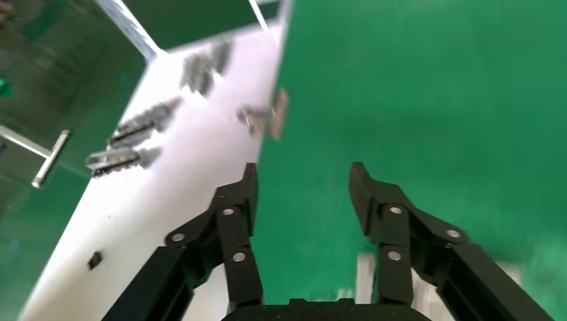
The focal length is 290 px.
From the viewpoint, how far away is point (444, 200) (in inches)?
11.15
